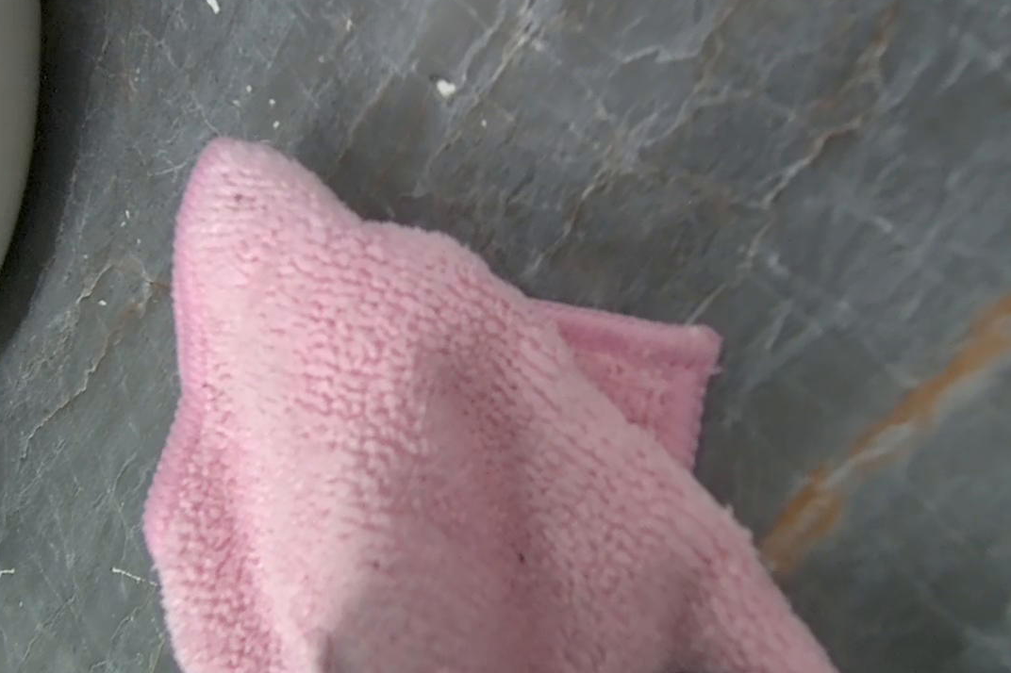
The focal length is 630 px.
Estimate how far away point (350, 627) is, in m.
0.092
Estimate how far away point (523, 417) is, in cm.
9.8
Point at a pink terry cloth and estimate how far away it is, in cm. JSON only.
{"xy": [438, 531], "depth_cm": 9.4}
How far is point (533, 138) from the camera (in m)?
0.114
